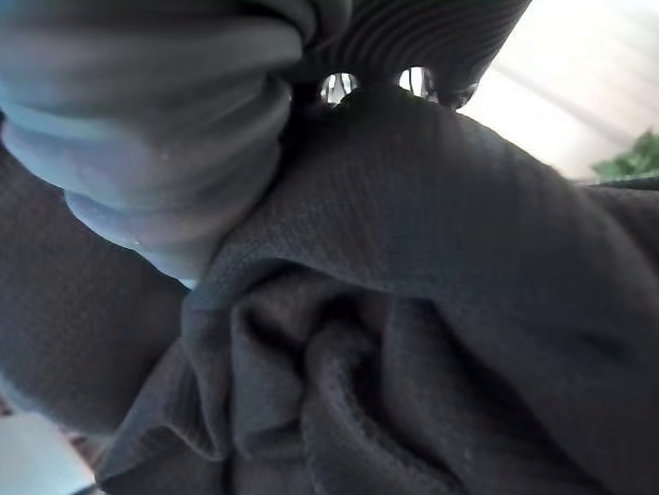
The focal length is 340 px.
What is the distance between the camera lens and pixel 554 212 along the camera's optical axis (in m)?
0.066

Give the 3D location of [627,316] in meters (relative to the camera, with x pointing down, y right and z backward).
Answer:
(0.013, 0.056, -0.065)

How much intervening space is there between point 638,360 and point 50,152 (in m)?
0.121

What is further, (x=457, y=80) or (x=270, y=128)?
(x=457, y=80)

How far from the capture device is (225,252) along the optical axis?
0.207 feet

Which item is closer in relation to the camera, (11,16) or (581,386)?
(11,16)

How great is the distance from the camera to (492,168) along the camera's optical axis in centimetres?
7.0

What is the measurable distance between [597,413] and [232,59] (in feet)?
0.310

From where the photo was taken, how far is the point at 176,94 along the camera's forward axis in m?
0.055

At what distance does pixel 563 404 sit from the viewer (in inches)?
2.69

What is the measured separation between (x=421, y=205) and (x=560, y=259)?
0.089 feet

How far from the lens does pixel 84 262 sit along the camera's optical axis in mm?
69

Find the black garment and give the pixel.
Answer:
(414,316)

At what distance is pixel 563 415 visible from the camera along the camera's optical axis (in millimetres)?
68

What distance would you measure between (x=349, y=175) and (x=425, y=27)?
34mm

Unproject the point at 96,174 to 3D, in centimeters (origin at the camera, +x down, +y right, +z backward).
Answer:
(-1.3, -4.3, -6.1)

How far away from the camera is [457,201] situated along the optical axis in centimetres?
6.6
